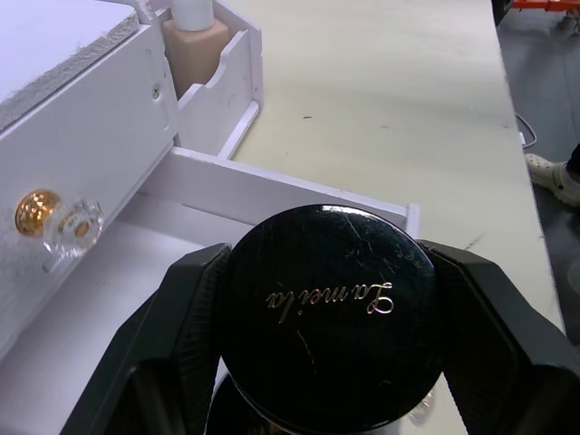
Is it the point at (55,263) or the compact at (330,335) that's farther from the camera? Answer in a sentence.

Of the point at (55,263) and the compact at (330,335), the one sitting further away is the point at (55,263).

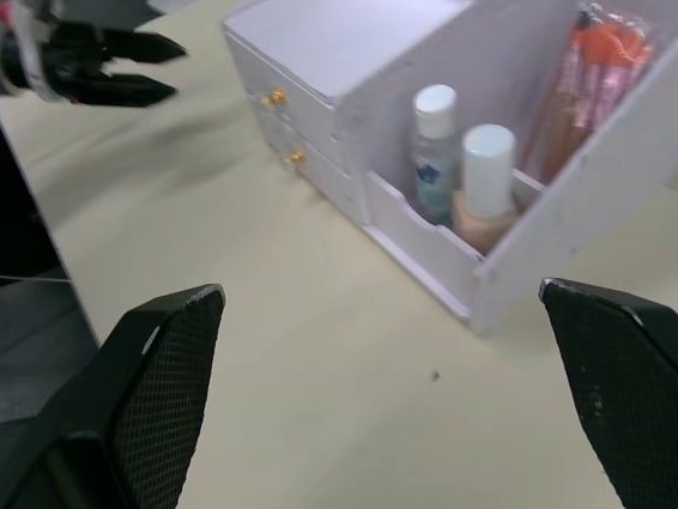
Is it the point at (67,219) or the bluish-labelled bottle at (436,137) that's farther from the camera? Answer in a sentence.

Of the point at (67,219) and the bluish-labelled bottle at (436,137), the one sitting further away is the point at (67,219).

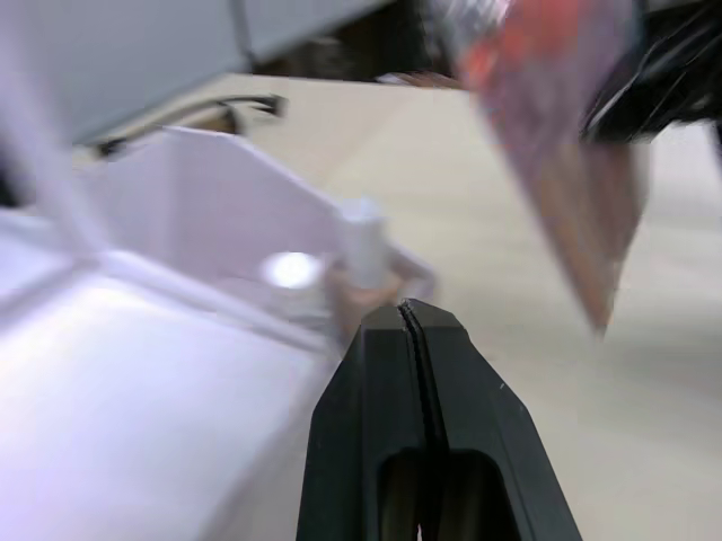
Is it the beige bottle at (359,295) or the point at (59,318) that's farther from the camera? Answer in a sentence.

Of the beige bottle at (359,295) and the point at (59,318), the one sitting further away is the beige bottle at (359,295).

